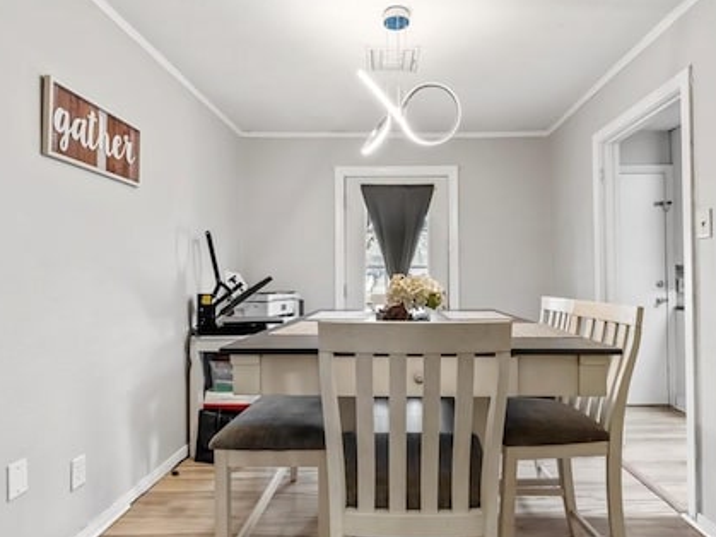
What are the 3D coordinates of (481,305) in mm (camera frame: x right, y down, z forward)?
(1021, 303, 4238)

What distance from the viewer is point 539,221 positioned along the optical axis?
4267mm

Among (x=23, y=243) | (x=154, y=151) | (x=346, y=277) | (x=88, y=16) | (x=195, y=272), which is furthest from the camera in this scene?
(x=346, y=277)

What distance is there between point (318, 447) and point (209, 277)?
2.33 m

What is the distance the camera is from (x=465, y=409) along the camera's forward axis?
1232 mm

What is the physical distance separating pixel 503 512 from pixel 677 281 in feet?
10.6

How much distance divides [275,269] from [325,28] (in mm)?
2266

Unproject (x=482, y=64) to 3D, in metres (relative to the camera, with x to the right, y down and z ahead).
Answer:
(0.70, -1.14, 2.90)

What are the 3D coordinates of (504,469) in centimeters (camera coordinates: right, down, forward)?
(45, 60, 154)

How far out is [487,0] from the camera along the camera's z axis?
221 centimetres

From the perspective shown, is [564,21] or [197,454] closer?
[564,21]

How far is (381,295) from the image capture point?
89.1 inches

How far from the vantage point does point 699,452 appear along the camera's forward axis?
2085mm

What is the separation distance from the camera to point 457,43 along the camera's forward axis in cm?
264

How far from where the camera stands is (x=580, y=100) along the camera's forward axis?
11.4 ft

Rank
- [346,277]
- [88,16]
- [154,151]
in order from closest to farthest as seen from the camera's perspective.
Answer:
[88,16] < [154,151] < [346,277]

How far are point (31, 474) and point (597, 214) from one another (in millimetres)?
3207

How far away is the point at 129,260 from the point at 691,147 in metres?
2.54

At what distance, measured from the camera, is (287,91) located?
3.38 m

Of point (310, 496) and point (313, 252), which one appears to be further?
point (313, 252)

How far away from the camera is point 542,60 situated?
285cm

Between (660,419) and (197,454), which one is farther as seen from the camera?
(660,419)

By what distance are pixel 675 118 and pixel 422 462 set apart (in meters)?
3.56
